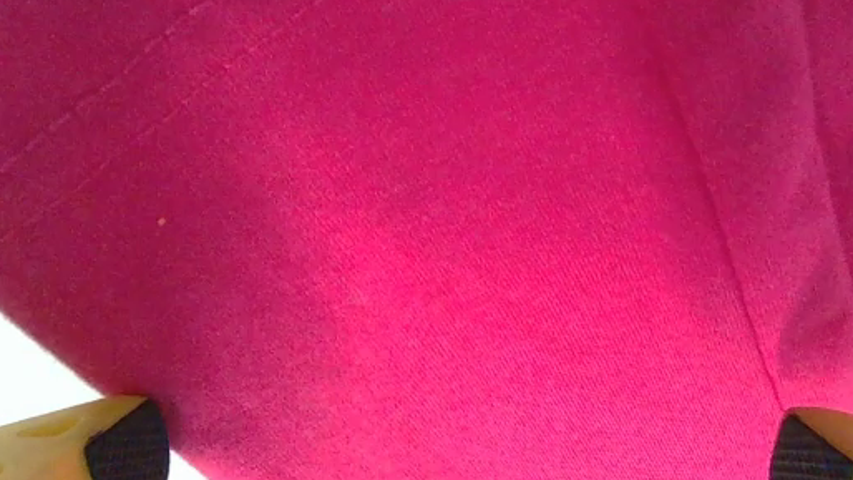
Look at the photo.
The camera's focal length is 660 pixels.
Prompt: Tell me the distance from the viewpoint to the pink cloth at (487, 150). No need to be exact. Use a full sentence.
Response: The camera sees the pink cloth at (487, 150) at a depth of 3 in.

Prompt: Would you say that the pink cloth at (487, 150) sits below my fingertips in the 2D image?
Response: No.

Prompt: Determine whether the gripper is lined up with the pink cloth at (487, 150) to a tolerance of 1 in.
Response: No

